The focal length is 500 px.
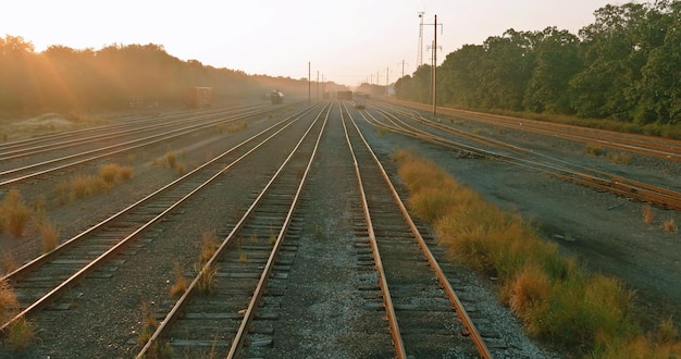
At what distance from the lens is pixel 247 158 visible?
72.2 feet

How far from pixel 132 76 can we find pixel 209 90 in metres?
16.0

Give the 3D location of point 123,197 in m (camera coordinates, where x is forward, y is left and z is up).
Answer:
(14.07, 6.11, -0.51)

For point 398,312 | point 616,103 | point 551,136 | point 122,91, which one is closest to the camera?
point 398,312

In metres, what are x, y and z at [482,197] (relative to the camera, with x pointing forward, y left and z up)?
(15.08, -4.28, -0.54)

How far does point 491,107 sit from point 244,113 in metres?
29.8

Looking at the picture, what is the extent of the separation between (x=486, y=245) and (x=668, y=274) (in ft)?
10.4

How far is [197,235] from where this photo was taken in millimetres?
10375

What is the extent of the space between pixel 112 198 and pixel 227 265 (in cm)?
715

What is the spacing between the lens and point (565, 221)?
1267 cm

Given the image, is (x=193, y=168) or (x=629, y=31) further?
(x=629, y=31)

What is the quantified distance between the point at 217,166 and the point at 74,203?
6464mm

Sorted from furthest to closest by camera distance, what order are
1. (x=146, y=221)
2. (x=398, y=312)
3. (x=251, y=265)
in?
(x=146, y=221)
(x=251, y=265)
(x=398, y=312)

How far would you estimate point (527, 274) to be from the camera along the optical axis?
739 centimetres

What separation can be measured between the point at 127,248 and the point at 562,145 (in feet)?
81.4

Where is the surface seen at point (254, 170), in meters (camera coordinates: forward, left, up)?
(18.91, 3.27, 0.35)

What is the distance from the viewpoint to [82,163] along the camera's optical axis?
1950 cm

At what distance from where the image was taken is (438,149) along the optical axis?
2652cm

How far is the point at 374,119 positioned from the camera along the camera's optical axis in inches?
2014

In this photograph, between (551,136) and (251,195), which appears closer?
(251,195)

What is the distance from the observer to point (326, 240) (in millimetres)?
10148

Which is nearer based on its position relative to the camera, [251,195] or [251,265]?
[251,265]

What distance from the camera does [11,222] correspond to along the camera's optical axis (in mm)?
10594
